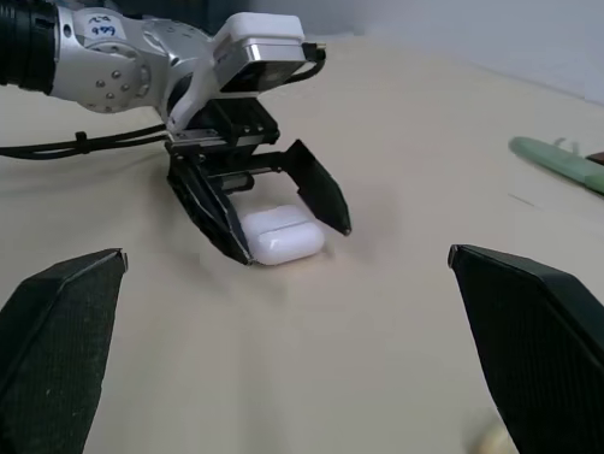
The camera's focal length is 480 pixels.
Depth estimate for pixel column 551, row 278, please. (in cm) About 7.5 centimeters
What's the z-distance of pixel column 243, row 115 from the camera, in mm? About 292 millimeters
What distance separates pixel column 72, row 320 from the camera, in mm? About 72 millimeters
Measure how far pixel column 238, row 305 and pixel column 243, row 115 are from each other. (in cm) About 11.6 centimeters
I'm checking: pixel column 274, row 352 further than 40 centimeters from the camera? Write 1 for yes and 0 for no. 0
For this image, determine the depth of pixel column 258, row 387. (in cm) About 22.4 centimeters
